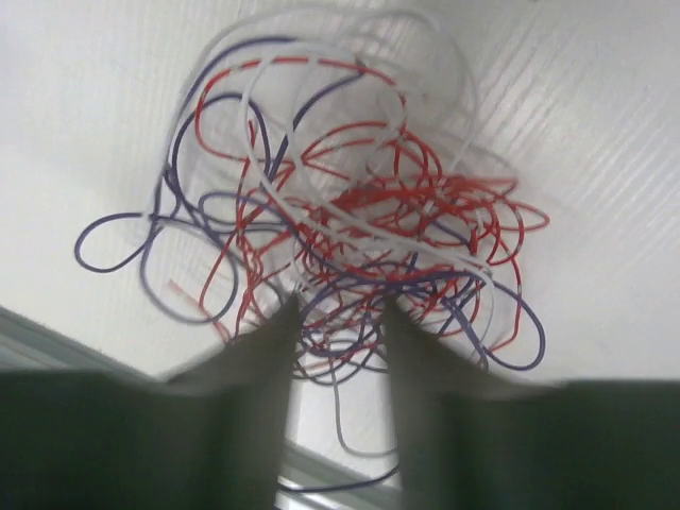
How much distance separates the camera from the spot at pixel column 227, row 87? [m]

Its depth is about 0.161 meters.

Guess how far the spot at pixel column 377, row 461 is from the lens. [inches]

10.0 inches.

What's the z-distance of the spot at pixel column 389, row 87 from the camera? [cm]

Around 15.1 centimeters.

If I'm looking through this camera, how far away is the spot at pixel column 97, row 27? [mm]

Its depth is about 159 millimeters.

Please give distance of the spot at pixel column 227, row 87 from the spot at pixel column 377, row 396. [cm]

About 17.0 centimeters, straight-line.

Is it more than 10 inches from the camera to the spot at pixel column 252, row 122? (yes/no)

no

